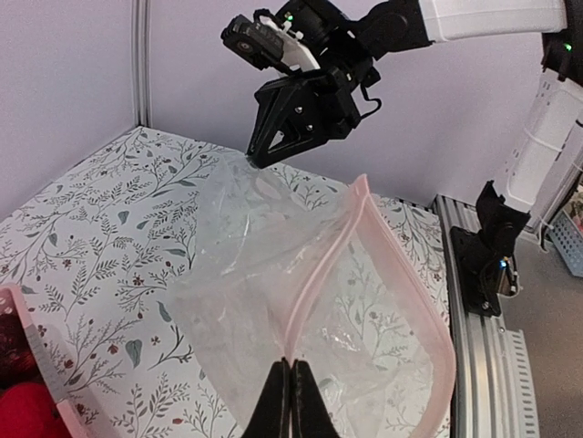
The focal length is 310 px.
(1) Tell which is farther away: pixel (44, 57) or pixel (46, 326).
Solution: Between pixel (46, 326) and pixel (44, 57), the one that lies farther from the camera is pixel (44, 57).
(2) Tell which is farther away: pixel (212, 190) or pixel (453, 419).
Solution: Between pixel (453, 419) and pixel (212, 190), the one that lies farther from the camera is pixel (212, 190).
(3) Tell which is farther away: pixel (301, 130) or pixel (426, 137).
Solution: Between pixel (426, 137) and pixel (301, 130), the one that lies farther from the camera is pixel (426, 137).
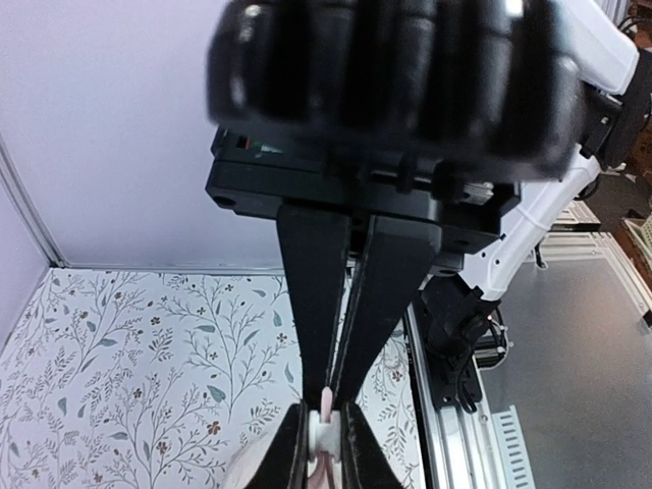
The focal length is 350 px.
(4) Tell which is farther away: pixel (349, 174) or pixel (434, 363).
Solution: Between pixel (434, 363) and pixel (349, 174), the one that lies farther from the camera is pixel (434, 363).
(5) Tell which is farther away: pixel (513, 389) or pixel (510, 291).
Solution: Between pixel (510, 291) and pixel (513, 389), the one that lies farther from the camera is pixel (510, 291).
(6) Tell which is farther away: pixel (188, 149) or pixel (553, 205).
Solution: Between pixel (553, 205) and pixel (188, 149), the one that lies farther from the camera is pixel (188, 149).
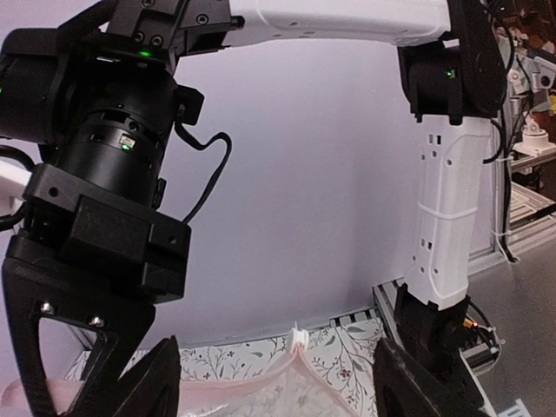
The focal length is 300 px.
(7) Tell which is farther away: pixel (64, 185) or pixel (234, 242).
Solution: Between pixel (234, 242) and pixel (64, 185), the one that lies farther from the camera is pixel (234, 242).
(8) Tell which is farther away: pixel (276, 297) or pixel (515, 156).
Solution: Between pixel (515, 156) and pixel (276, 297), the one that lies farther from the camera is pixel (515, 156).
(9) Tell which is farther away: pixel (193, 186) or pixel (431, 37).
Solution: Between pixel (431, 37) and pixel (193, 186), the one that lies farther from the camera is pixel (193, 186).
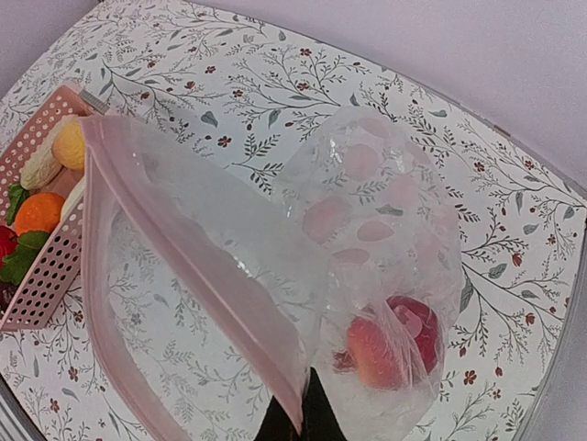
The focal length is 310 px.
(10) Tell which is farther away: pixel (444, 21) or pixel (113, 104).
Solution: Between pixel (113, 104) and pixel (444, 21), the one that lies farther from the camera is pixel (113, 104).
